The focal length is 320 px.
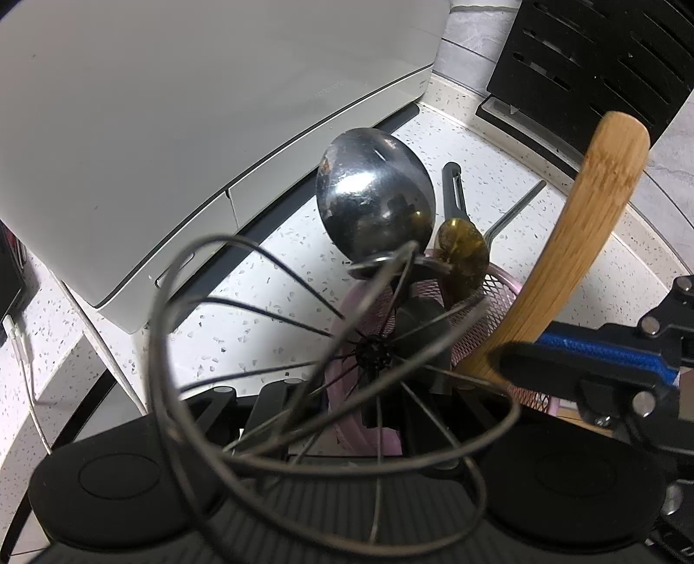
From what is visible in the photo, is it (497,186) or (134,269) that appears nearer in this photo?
(134,269)

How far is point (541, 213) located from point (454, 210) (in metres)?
0.11

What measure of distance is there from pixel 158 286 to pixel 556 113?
34.0cm

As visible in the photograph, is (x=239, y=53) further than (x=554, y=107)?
No

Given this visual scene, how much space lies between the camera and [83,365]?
0.635 feet

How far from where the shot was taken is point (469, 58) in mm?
272

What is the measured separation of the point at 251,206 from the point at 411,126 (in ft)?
0.69

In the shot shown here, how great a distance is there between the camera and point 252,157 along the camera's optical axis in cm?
16.9

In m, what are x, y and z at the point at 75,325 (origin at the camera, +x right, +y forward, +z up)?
(-0.205, 0.182, -0.027)

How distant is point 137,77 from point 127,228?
0.221 feet

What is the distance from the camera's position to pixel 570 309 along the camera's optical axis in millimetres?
232

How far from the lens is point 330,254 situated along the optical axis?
230 mm

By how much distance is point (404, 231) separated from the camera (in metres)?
0.10

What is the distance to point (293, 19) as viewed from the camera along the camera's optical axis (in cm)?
11.5

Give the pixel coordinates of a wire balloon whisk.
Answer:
(303, 347)

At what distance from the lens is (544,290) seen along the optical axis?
3.08 inches

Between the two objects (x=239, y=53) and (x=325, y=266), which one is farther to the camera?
(x=325, y=266)

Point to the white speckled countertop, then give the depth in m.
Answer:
(269, 282), 0.215 m

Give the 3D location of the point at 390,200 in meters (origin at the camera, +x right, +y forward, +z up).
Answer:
(0.014, 0.097, 0.027)
